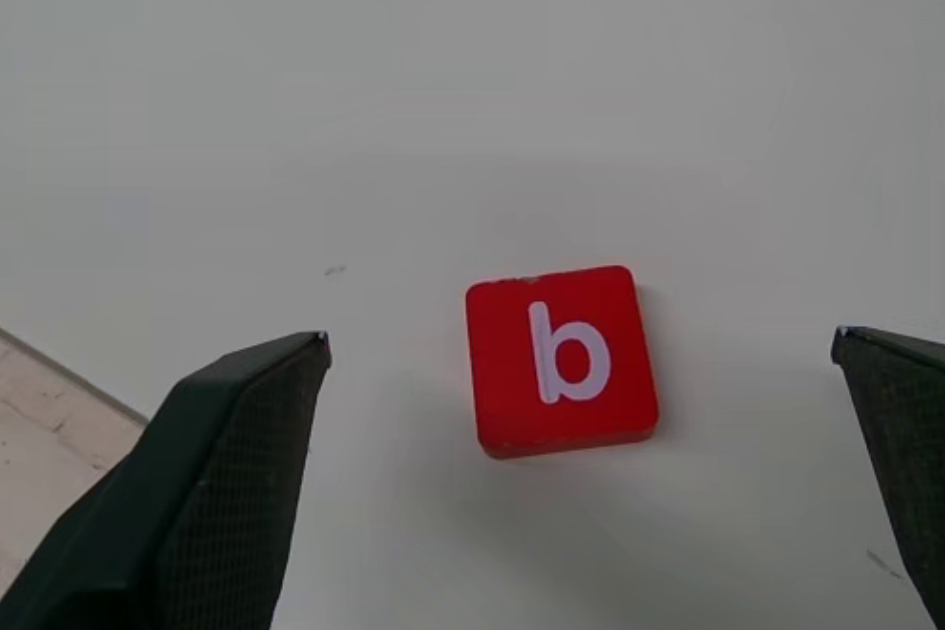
The estimated width of the red block is 3.1 cm.
From the viewpoint of this photo, the red block is 13.4 cm away.
